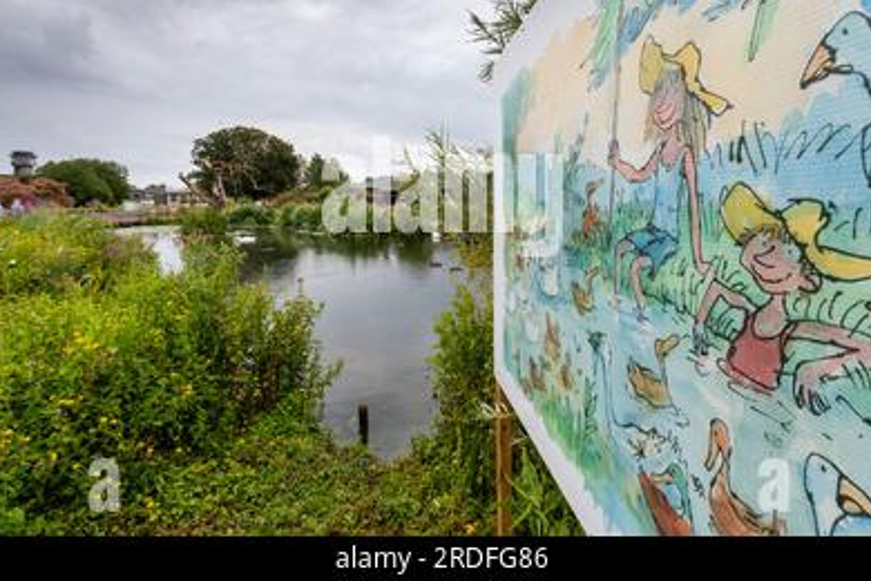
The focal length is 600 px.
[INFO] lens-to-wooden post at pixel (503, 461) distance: 2.370 m
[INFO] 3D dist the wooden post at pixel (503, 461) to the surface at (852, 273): 1.889 m
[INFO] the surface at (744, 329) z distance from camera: 0.845 m
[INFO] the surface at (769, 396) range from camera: 0.810 m
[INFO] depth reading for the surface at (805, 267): 0.766 m
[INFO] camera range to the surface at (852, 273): 0.713 m
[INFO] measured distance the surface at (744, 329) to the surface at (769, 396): 0.092 m
